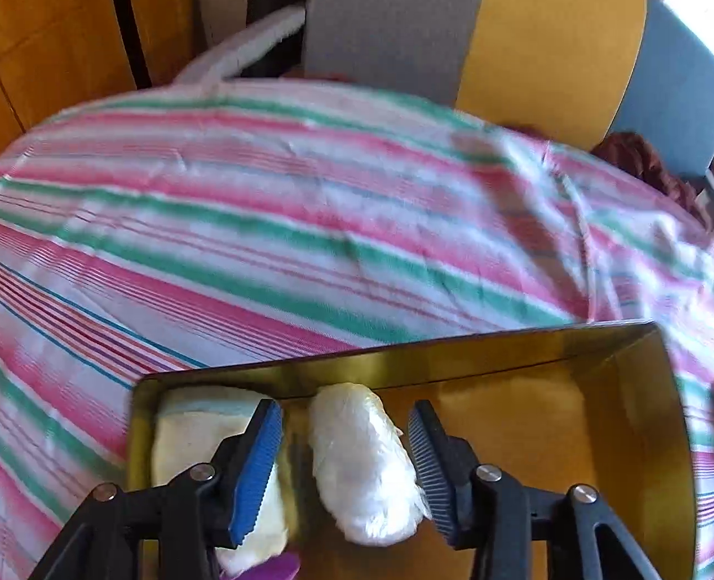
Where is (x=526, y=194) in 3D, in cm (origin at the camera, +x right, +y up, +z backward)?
(13.3, 7.7, -23.6)

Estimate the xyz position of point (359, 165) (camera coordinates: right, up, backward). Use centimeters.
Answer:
(0.2, 9.6, -25.1)

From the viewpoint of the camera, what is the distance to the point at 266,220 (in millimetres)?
219

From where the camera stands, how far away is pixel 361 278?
201mm

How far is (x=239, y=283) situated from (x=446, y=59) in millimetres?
706

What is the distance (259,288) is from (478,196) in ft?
0.568

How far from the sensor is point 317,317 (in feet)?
0.614

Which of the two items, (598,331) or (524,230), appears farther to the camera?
(524,230)

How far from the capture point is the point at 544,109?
0.614 meters

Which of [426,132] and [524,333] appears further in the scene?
[426,132]

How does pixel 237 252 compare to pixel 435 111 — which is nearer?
pixel 237 252

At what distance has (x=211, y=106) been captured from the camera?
28.8 centimetres

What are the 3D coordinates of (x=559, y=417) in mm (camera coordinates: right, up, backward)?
(120, -72, -164)

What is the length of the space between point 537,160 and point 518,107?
0.483 metres

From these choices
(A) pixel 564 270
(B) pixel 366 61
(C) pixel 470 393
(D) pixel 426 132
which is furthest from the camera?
(B) pixel 366 61

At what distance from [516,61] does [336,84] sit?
53.9cm

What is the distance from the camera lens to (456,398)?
167mm

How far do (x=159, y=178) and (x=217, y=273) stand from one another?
0.124 m

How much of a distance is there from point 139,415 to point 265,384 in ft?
0.185

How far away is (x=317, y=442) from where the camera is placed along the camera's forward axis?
0.126 metres

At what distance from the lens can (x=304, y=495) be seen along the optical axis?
0.454ft

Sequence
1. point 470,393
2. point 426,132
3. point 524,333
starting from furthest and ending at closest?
point 426,132
point 470,393
point 524,333

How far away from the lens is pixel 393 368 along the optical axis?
0.142m
